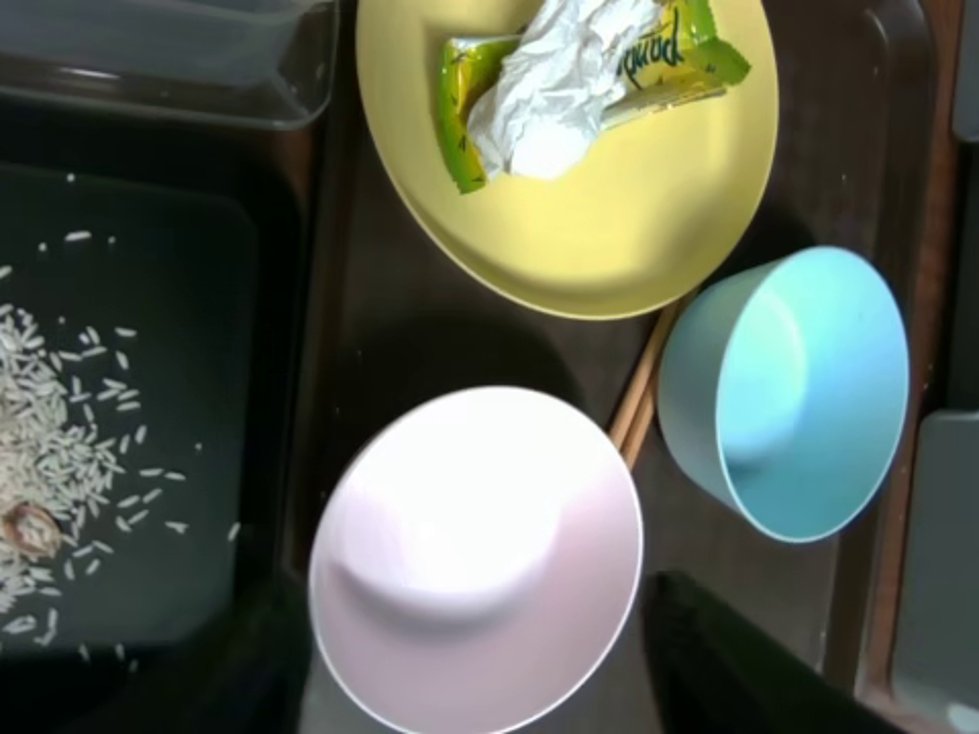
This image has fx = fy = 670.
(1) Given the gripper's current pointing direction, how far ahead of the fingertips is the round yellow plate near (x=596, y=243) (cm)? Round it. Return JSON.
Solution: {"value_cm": 20}
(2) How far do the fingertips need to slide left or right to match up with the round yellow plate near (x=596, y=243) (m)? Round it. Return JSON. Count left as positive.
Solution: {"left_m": -0.05}
